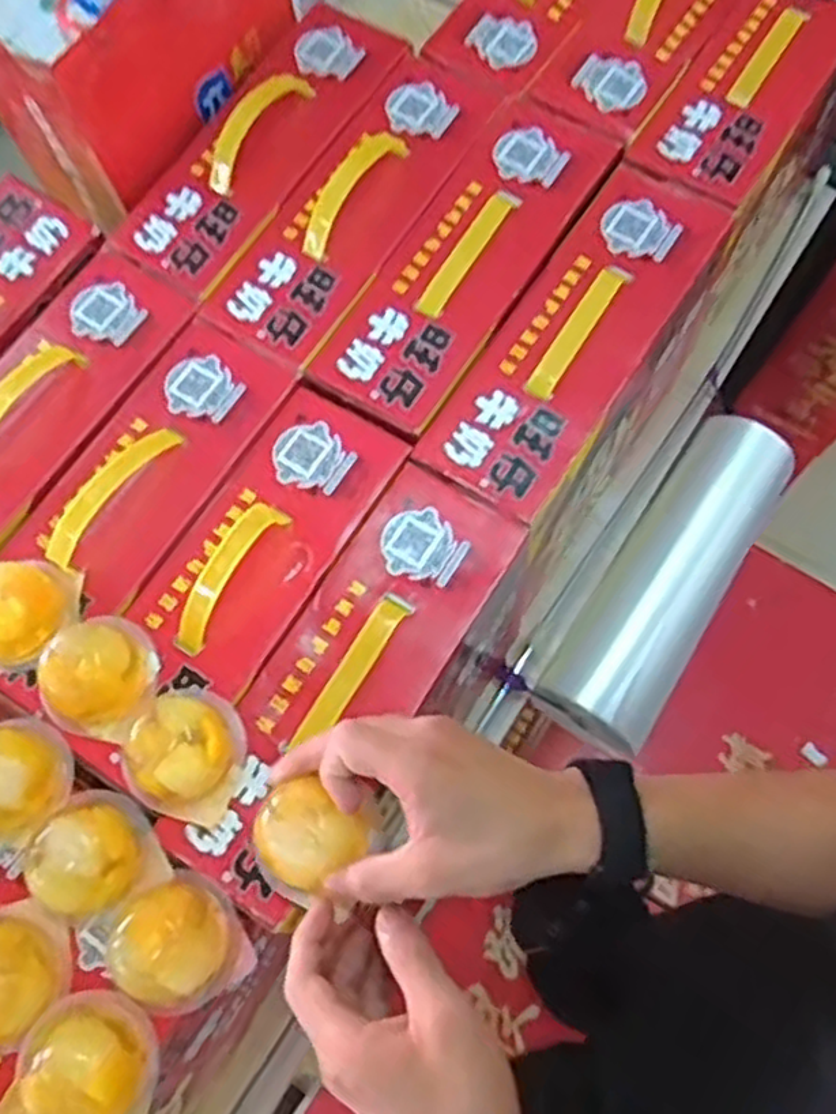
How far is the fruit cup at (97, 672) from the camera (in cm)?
50.3
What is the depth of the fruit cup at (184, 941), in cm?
45.4
